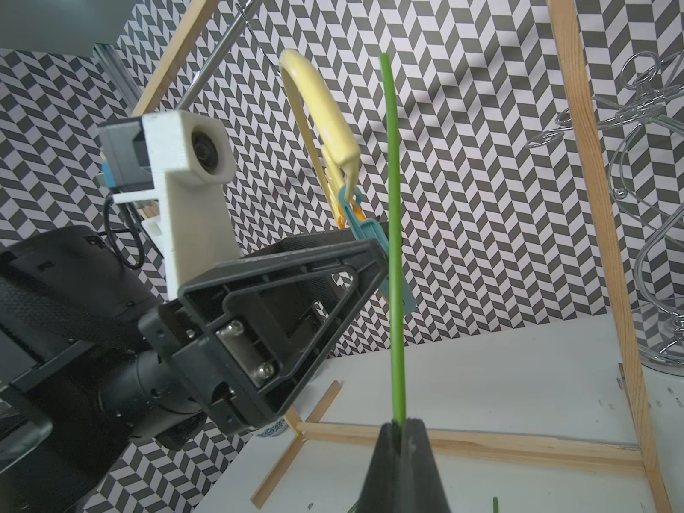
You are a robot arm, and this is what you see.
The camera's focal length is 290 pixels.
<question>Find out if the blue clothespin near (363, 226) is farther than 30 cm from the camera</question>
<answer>No</answer>
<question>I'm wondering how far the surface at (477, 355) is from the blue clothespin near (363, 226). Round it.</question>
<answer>51 cm</answer>
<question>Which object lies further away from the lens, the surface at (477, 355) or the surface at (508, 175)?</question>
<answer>The surface at (477, 355)</answer>
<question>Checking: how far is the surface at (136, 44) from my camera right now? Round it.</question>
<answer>78 cm</answer>
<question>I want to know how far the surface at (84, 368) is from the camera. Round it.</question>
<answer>19 cm</answer>
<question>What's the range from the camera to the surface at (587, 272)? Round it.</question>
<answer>44 cm</answer>
